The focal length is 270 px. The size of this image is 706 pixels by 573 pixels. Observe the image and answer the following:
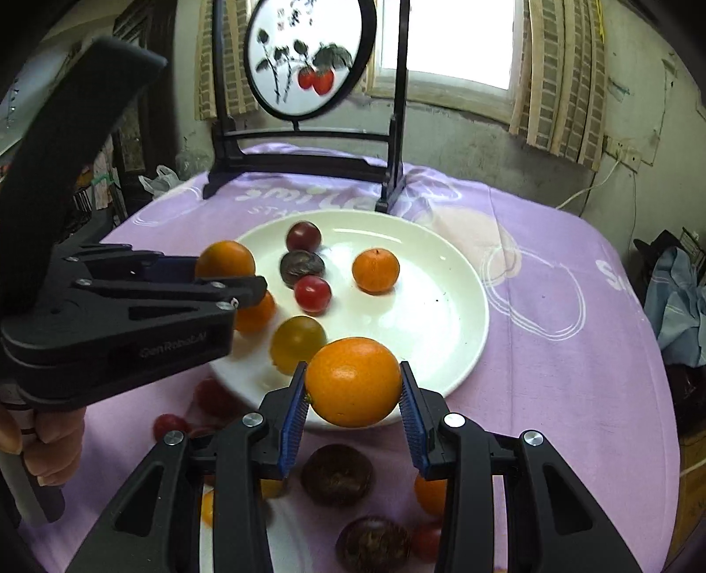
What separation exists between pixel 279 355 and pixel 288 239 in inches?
5.57

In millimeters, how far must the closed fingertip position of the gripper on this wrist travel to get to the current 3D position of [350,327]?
100

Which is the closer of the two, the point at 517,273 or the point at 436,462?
the point at 436,462

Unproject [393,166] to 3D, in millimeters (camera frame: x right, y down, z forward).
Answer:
(57, -196, 362)

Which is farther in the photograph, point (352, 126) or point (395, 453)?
point (352, 126)

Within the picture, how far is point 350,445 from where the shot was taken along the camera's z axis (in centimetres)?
16.3

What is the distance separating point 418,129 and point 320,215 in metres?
0.787

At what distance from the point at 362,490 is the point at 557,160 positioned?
1098 millimetres

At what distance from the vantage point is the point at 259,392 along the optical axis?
0.538 feet

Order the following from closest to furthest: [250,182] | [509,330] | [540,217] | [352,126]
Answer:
[509,330] → [540,217] → [250,182] → [352,126]

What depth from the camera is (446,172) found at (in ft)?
2.989

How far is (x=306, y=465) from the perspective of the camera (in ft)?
0.459

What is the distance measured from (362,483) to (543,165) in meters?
1.081

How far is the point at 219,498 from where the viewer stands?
4.4 centimetres

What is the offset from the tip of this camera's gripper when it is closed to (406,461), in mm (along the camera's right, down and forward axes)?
(33, 70, 26)

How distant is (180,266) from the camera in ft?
0.466

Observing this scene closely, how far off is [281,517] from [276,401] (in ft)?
0.350

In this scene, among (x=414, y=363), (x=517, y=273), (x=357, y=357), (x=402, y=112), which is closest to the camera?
(x=357, y=357)

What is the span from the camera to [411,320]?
235mm

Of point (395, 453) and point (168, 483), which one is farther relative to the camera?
point (395, 453)

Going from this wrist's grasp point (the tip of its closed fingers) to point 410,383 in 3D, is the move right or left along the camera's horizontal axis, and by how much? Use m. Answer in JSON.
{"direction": "right", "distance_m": 0.020}

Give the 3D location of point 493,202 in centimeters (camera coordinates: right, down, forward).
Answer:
(23.4, -16.6, 39.7)

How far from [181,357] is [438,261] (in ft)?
0.842

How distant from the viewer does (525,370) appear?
0.195m

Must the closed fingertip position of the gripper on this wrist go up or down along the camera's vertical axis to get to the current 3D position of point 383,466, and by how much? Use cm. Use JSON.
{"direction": "down", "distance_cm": 7.1}

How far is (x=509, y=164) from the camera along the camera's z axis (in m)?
0.786

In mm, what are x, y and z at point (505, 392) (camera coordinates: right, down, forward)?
(121, 73, 185)
